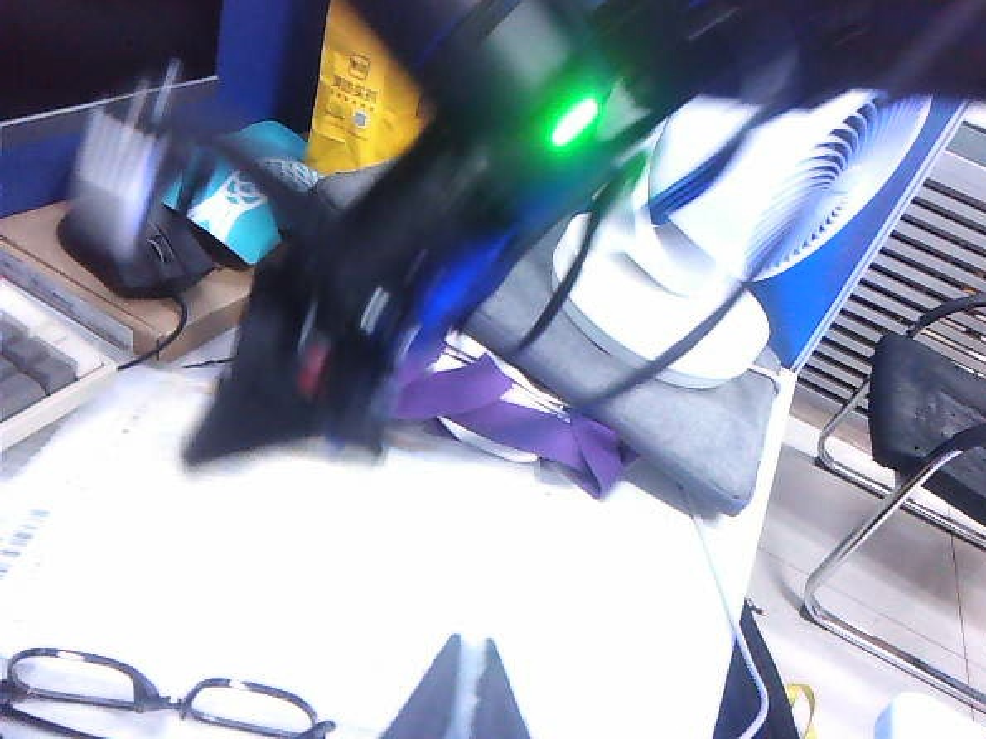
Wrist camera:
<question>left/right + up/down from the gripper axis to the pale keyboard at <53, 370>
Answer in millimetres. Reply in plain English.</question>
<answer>Shift 278 mm to the left and 147 mm down.</answer>
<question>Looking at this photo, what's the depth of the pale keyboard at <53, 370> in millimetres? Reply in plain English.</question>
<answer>Its depth is about 438 mm.</answer>
